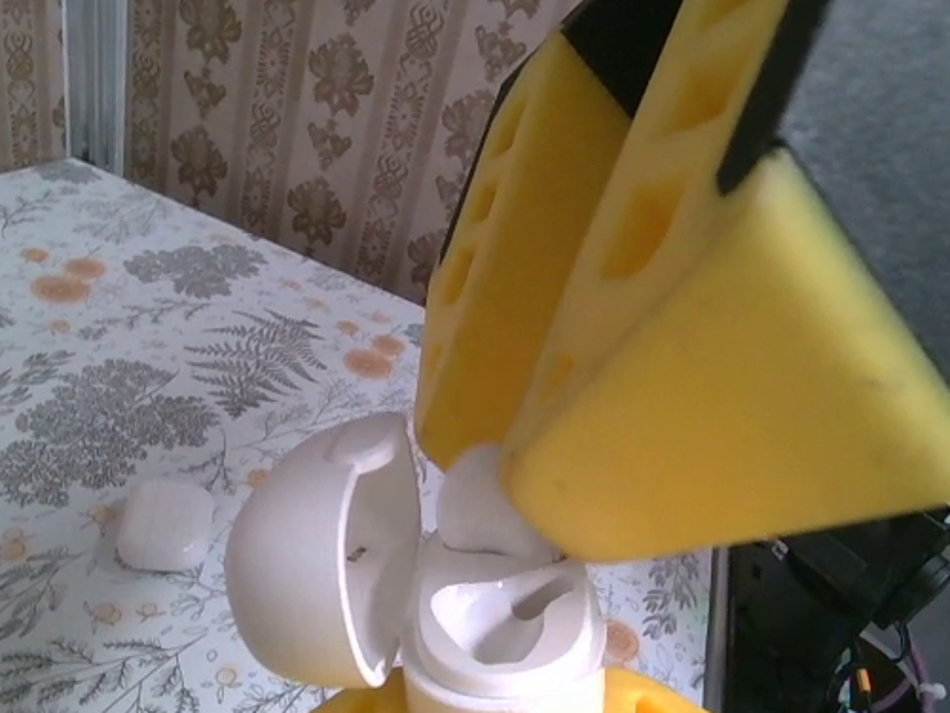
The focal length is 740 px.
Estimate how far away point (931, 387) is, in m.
0.056
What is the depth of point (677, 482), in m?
0.066
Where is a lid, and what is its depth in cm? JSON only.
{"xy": [325, 539], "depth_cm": 6.4}
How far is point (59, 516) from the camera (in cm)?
39.4
